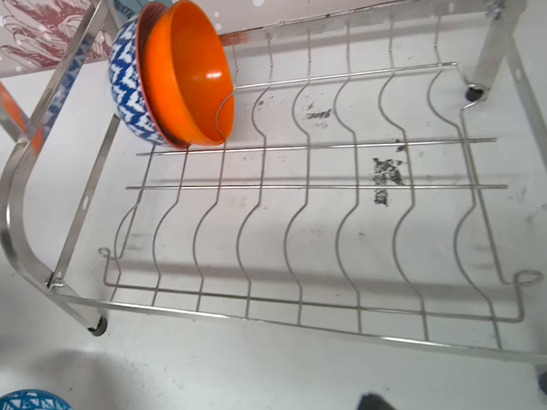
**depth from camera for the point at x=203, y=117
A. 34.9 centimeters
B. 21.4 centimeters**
A

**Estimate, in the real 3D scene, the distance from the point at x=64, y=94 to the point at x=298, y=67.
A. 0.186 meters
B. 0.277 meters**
B

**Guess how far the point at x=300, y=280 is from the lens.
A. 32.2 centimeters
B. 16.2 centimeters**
A

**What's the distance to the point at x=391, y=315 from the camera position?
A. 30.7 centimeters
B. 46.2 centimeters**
A

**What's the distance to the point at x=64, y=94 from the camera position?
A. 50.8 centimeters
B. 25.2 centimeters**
B

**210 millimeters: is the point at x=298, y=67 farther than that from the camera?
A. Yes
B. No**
A

